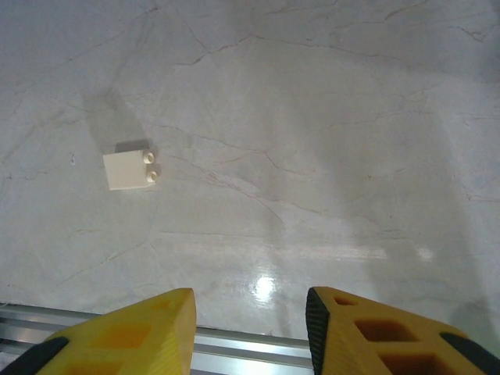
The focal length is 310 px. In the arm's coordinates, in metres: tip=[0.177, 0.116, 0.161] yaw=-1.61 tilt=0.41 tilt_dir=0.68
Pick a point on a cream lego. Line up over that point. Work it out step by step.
Cream lego: at (129, 169)
Where the gripper would land: (304, 204)
Gap right in the picture ≈ -0.144 m
Gap up in the picture ≈ 0.027 m
Picture right, in the arm's axes = (cos(yaw), sin(yaw)) = (cos(-1.61), sin(-1.61)) = (-0.039, -0.999)
Picture up, in the arm's axes = (-sin(yaw), cos(yaw)) = (0.999, -0.039)
Move = gap right · picture right + gap up · picture up = -0.144 · (-0.039, -0.999) + 0.027 · (0.999, -0.039) = (0.033, 0.143) m
New position = tip + move = (0.177, 0.116) + (0.033, 0.143) = (0.210, 0.259) m
Length of the move = √(0.033² + 0.143²) = 0.147 m
Lined up already (within 0.02 m)? 0.147 ≥ 0.02, so no
